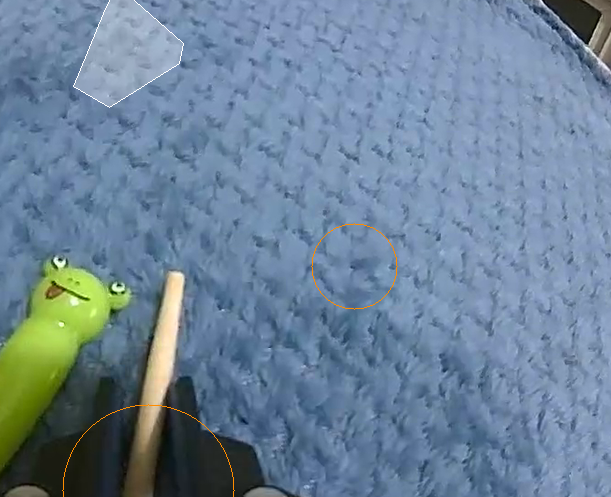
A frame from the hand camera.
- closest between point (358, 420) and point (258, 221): point (358, 420)
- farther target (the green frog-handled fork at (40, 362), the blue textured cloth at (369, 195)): the blue textured cloth
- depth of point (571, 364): 0.169 m
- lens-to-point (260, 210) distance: 0.171 m
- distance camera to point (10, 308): 0.124 m
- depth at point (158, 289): 0.142 m
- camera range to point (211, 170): 0.175 m
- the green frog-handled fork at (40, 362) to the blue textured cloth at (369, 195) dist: 0.120 m
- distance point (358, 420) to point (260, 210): 0.070 m
